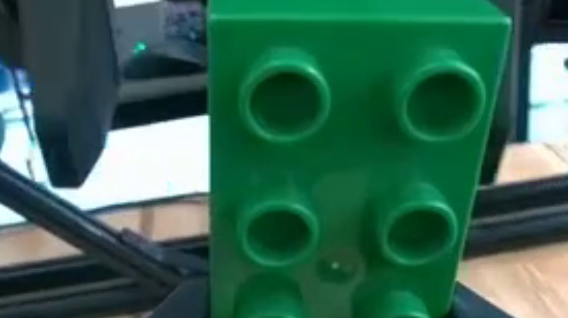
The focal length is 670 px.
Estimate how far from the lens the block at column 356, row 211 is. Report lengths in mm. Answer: 85 millimeters
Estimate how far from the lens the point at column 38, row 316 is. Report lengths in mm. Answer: 492 millimeters
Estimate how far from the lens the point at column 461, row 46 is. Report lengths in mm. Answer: 77 millimeters
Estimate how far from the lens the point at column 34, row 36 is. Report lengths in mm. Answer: 104 millimeters
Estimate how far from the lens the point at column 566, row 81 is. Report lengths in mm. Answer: 3288 millimeters
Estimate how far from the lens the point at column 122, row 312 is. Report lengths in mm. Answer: 499 millimeters
